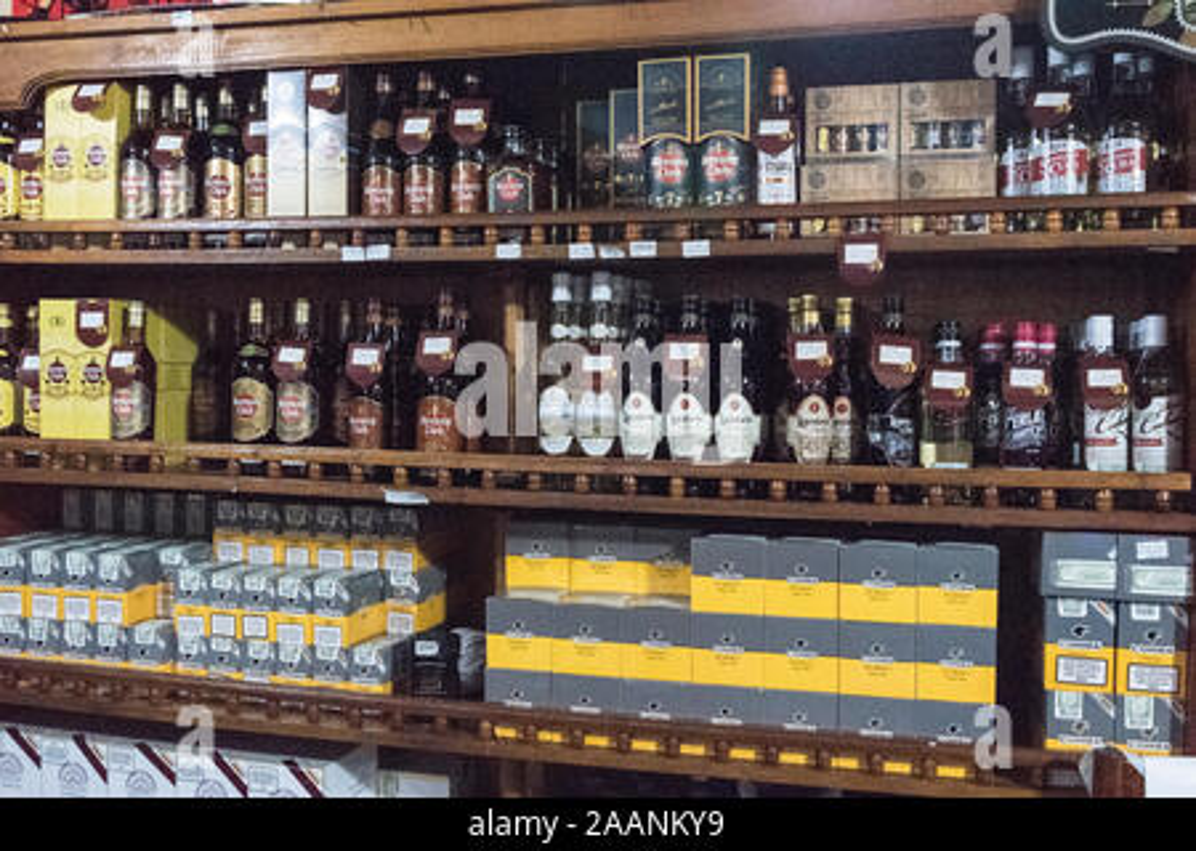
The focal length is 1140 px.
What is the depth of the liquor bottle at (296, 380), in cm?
247.1
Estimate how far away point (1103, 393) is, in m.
2.02
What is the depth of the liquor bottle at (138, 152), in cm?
251.6
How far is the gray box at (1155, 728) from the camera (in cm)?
195.9
